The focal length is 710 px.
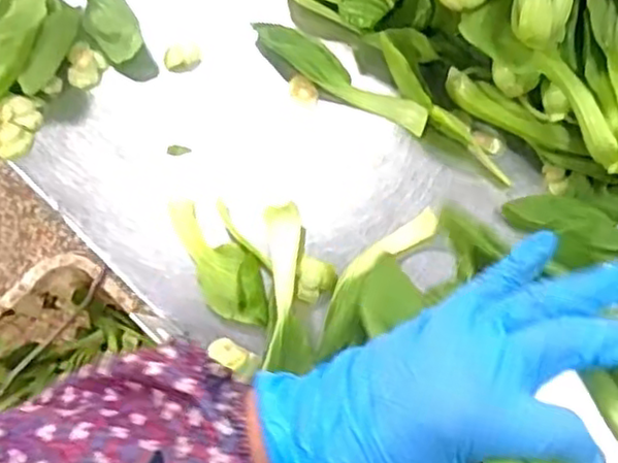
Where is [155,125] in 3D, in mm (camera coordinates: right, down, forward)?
(-115, -79, 574)

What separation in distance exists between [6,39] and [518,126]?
38.7cm

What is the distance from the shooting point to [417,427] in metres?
0.254

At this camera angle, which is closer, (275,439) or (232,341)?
(275,439)

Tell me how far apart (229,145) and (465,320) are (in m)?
0.314

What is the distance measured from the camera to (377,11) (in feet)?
1.780

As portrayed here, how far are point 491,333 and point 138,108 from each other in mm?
397

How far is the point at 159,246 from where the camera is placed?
1.749 feet

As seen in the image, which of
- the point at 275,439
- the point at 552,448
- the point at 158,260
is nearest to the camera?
the point at 552,448

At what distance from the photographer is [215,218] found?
0.526 meters

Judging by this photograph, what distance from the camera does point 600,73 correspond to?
1.530ft

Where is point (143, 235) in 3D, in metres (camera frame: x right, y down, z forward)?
(-0.118, 0.004, 0.541)

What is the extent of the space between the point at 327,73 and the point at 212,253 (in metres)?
0.163

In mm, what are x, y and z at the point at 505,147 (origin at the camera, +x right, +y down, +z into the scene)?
(147, -63, 524)

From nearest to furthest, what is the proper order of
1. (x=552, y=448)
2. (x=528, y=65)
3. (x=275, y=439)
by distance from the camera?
(x=552, y=448) < (x=275, y=439) < (x=528, y=65)

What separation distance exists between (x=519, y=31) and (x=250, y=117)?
0.695 ft

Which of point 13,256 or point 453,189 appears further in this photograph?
point 13,256

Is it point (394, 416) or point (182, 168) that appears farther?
point (182, 168)

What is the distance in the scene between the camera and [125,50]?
596 mm

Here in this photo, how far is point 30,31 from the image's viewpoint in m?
0.578

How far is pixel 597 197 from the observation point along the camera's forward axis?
0.488 meters

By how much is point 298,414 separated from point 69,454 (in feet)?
0.286

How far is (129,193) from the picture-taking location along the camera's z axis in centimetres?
55.6
